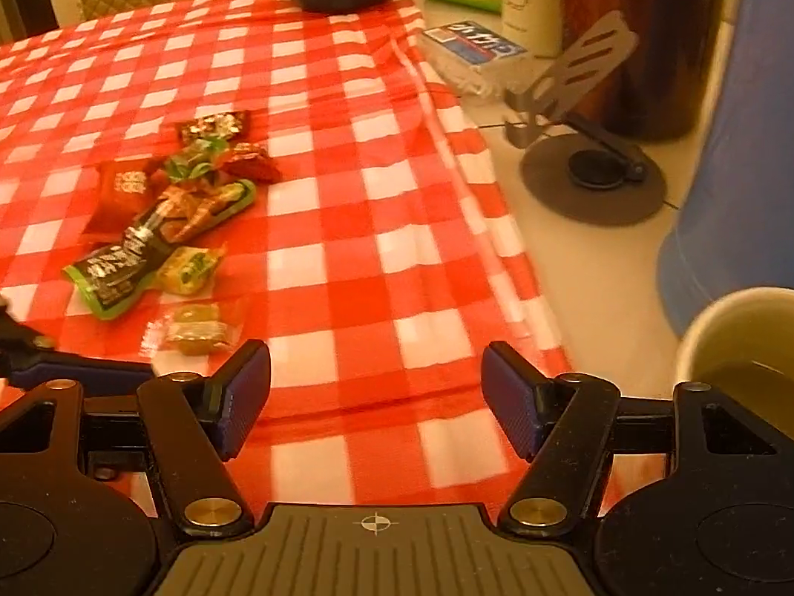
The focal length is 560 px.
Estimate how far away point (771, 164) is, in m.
0.155
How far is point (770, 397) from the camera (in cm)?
14.7
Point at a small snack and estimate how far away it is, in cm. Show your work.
Location: (188, 269)
Opposite edges: (173, 294), (200, 247)
Size in pixels = sqrt((200 - 173)^2 + (294 - 247)^2) = 54 px
Real size: about 2.6 cm
Distance = focal length * real size / size in pixels = 560 * 2.6 / 54 = 27.0 cm
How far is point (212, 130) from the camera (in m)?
0.355
